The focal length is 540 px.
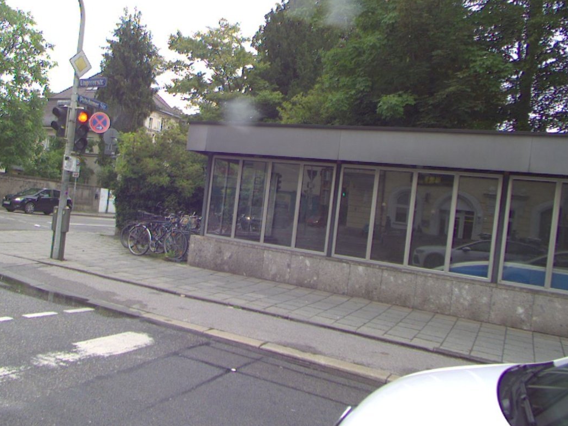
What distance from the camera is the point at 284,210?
50.2 ft

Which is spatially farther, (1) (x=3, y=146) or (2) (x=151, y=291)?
(1) (x=3, y=146)

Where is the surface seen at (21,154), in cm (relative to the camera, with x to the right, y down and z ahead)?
(-1691, -362, 3265)

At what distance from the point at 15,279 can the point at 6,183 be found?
86.7 ft

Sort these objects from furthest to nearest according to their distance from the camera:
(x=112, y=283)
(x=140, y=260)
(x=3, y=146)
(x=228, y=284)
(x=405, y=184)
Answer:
(x=3, y=146) → (x=405, y=184) → (x=140, y=260) → (x=228, y=284) → (x=112, y=283)

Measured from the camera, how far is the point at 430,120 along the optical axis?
11815mm

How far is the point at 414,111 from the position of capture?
14634 millimetres

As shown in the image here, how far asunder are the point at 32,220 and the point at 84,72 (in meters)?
13.2

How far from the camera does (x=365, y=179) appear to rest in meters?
14.5

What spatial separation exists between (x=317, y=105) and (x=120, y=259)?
6.84 meters

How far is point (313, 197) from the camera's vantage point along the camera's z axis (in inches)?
591

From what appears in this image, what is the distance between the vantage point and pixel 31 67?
1271 inches

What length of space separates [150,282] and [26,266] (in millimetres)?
2348

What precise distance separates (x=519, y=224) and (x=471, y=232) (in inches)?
152

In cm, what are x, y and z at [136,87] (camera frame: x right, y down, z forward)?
(-1302, -1071, 4628)

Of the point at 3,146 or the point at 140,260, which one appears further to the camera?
the point at 3,146

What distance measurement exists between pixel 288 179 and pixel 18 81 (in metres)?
24.1

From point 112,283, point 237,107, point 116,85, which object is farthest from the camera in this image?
point 116,85

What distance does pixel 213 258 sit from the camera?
11612 mm

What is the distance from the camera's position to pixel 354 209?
47.8 feet

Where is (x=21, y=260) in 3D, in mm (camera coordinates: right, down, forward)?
(-5101, 890, 9865)

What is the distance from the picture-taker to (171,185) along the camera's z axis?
17.0 meters

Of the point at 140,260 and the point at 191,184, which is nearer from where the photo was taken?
the point at 140,260
